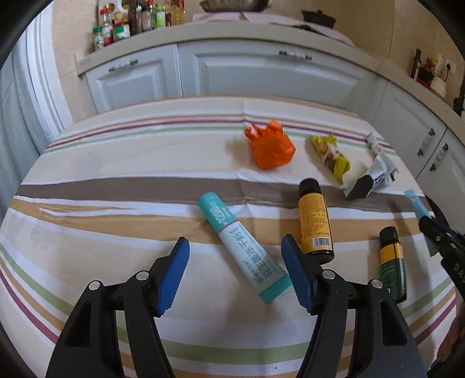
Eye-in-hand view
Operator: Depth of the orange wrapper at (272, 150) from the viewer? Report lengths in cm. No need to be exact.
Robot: 16 centimeters.
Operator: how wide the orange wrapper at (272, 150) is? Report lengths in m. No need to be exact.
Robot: 0.04 meters.
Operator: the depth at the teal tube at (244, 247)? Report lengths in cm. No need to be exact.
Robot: 11 centimeters.
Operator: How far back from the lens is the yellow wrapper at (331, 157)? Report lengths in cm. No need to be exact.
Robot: 18 centimeters.
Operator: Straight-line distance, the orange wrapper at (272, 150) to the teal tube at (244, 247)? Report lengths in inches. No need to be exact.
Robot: 4 inches.
